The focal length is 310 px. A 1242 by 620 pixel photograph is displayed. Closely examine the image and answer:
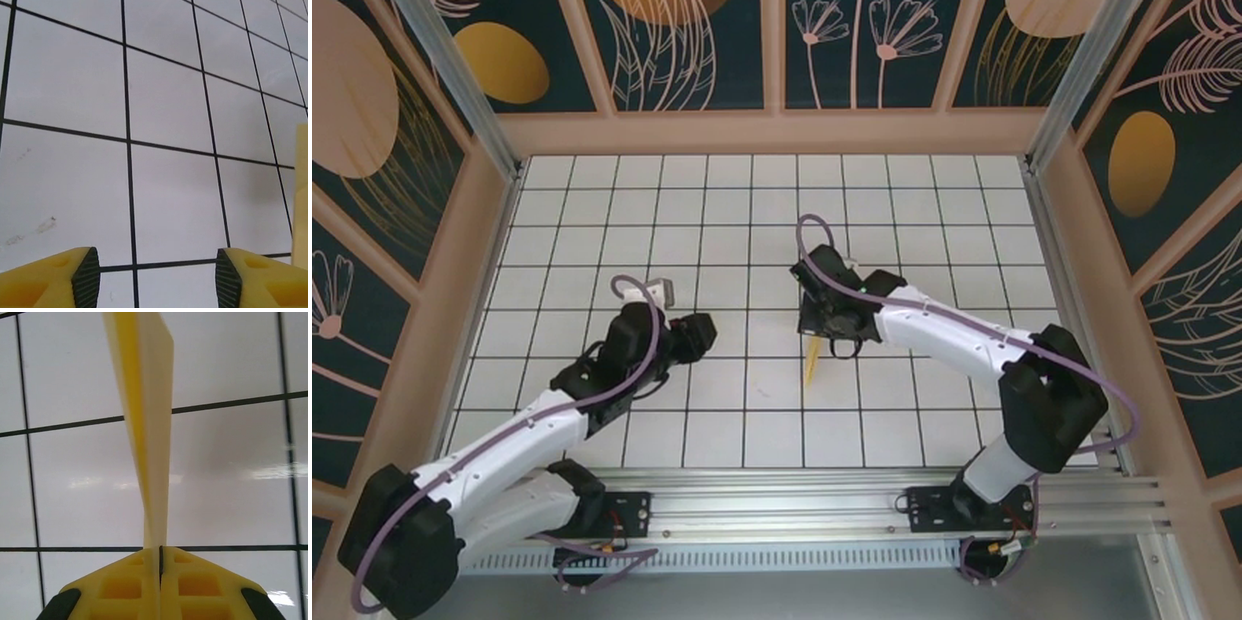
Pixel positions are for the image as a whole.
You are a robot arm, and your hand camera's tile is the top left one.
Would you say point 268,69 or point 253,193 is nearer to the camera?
point 253,193

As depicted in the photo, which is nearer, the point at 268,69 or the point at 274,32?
the point at 268,69

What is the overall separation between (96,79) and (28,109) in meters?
0.07

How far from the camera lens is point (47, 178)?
0.706ft

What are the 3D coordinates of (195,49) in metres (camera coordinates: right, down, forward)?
(0.047, -0.120, 0.354)

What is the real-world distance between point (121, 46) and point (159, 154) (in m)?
0.11

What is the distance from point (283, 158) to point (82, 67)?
0.863ft

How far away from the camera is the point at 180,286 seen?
24.5cm

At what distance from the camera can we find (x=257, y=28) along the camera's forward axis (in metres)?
0.45

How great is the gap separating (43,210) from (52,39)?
0.14 metres

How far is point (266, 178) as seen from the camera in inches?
13.75

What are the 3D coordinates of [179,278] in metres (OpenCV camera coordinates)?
(0.020, 0.099, 0.247)

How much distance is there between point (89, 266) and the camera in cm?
8.9

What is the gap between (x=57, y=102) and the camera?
0.24 m

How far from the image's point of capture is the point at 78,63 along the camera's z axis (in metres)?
0.26

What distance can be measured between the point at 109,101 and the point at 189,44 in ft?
0.46

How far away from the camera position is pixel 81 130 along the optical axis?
242 millimetres

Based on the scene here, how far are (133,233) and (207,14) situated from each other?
297 mm

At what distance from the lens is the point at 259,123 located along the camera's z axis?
14.76 inches

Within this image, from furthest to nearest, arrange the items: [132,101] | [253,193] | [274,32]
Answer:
1. [274,32]
2. [253,193]
3. [132,101]

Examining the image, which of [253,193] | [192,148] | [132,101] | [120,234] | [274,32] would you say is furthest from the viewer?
[274,32]

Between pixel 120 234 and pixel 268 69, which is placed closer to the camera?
pixel 120 234

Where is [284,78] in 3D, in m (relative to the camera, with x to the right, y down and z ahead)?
(0.190, -0.110, 0.448)
